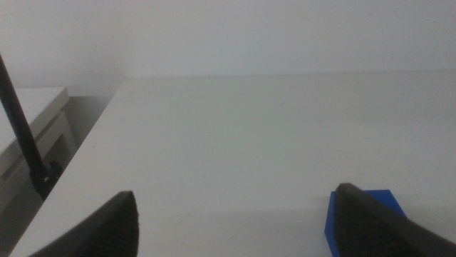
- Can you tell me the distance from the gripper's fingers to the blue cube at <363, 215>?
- 4.3 centimeters
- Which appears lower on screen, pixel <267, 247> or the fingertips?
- pixel <267, 247>
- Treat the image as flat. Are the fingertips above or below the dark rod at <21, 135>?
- below
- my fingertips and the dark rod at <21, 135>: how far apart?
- 39.2 centimeters
